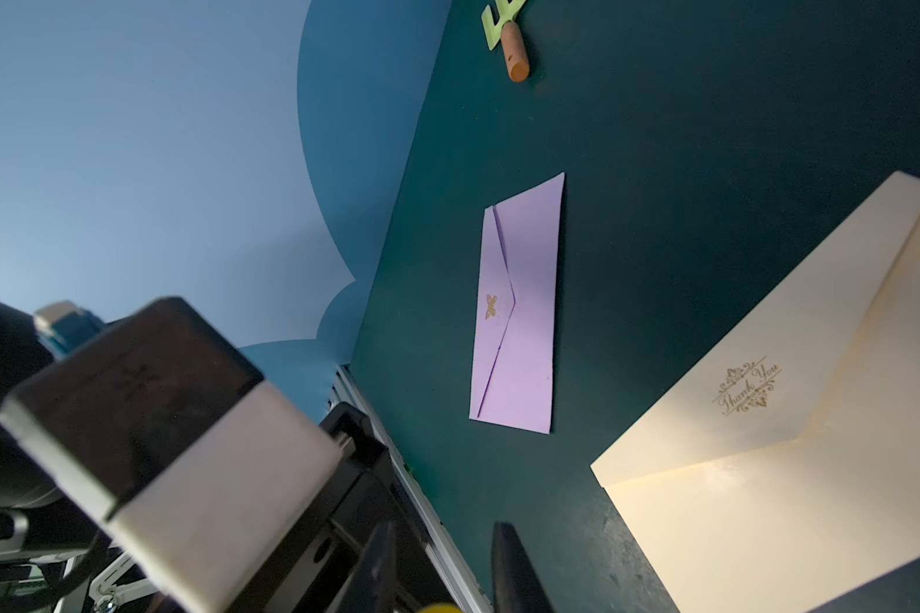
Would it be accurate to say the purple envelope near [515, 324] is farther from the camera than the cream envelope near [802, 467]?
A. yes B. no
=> A
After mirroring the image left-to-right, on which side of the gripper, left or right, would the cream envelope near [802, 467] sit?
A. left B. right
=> A
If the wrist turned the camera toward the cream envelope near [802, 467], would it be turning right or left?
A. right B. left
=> A
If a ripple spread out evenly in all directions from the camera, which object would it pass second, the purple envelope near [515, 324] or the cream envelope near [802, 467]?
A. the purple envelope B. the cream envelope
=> A
